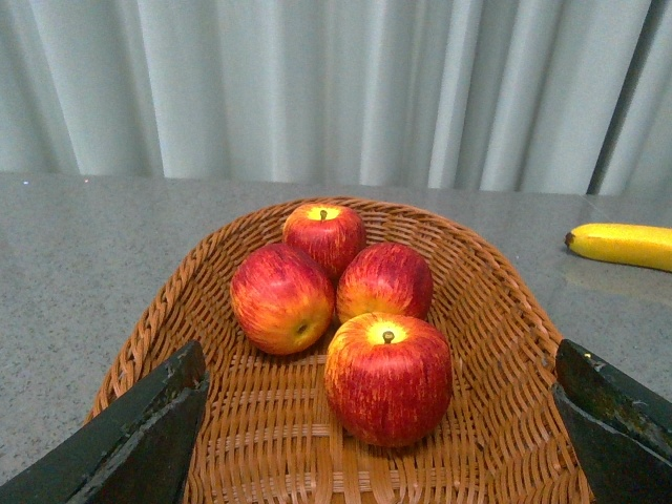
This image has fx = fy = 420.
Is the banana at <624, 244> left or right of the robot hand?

Confirmed: right.

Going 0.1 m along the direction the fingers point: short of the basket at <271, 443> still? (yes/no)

No

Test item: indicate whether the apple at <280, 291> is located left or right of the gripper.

Confirmed: left.

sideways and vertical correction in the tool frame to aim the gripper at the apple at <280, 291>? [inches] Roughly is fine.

To line the gripper up with the apple at <280, 291> in its own frame, it should move 2 in to the left and 3 in down.

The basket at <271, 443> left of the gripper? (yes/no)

Yes

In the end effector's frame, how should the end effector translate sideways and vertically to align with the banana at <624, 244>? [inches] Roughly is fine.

In the gripper's own frame, pointing the fingers straight at the banana at <624, 244> calls for a shift of 11 in to the right and 5 in down.

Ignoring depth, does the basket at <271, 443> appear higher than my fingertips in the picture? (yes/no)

No.

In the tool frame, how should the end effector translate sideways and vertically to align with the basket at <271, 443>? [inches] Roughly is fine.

Move the gripper 2 in to the left and 6 in down.

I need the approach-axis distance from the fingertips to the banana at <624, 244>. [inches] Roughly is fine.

12 in in the pointing direction.

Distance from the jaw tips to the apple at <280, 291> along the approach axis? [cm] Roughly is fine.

The apple at <280, 291>: 14 cm.

